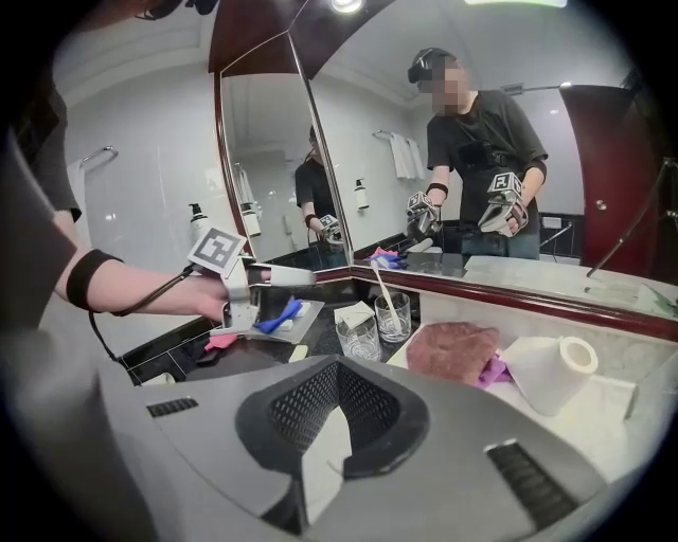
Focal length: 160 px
Do you think pixel [482, 266] or the toothbrush located at [390, 303] is closer to the camera?
=> The toothbrush located at [390, 303].
From the camera's point of view, how much farther is pixel [268, 228] than pixel [250, 317]? A rough figure will do.
=> 1409 millimetres.
does pixel [259, 145] sit further than 600 millimetres away from the lens
=> Yes.
dist pixel [417, 313] to the toothbrush located at [390, 303]? A rough figure will do.
=> 79 millimetres.
How far away does pixel [350, 304] sit from the point where this was shot? A rough figure will do.
=> 546 millimetres.
How much further from the lens than pixel [203, 288] is pixel [417, 313]? A rough figure will do.
=> 167 millimetres.
